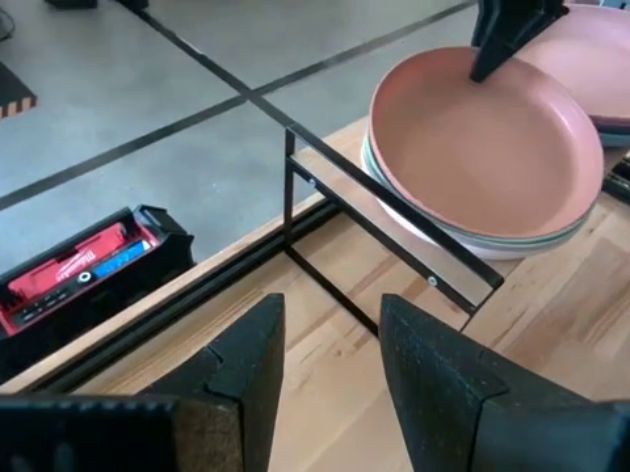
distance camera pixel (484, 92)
39.3 centimetres.
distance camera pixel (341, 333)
43.5 centimetres.
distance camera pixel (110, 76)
227.8 centimetres.
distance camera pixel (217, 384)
6.1 centimetres.
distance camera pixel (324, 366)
41.0 centimetres.
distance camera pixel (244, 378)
6.3 centimetres.
